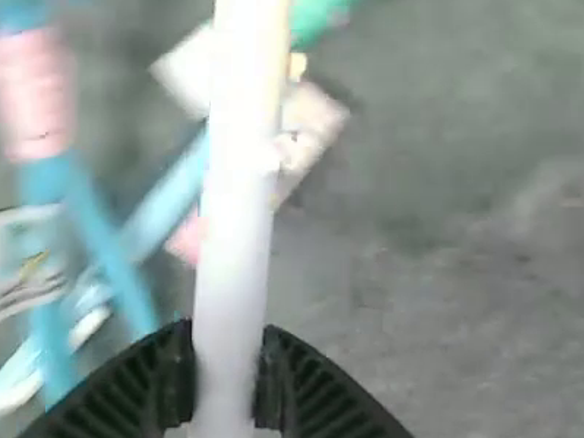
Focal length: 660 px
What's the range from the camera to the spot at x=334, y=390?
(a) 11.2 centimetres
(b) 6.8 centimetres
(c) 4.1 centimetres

(a)

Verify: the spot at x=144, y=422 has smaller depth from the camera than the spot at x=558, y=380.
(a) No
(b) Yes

(b)

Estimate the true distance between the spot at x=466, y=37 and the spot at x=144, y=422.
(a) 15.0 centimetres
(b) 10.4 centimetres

(a)

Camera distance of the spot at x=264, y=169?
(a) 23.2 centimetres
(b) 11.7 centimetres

(b)

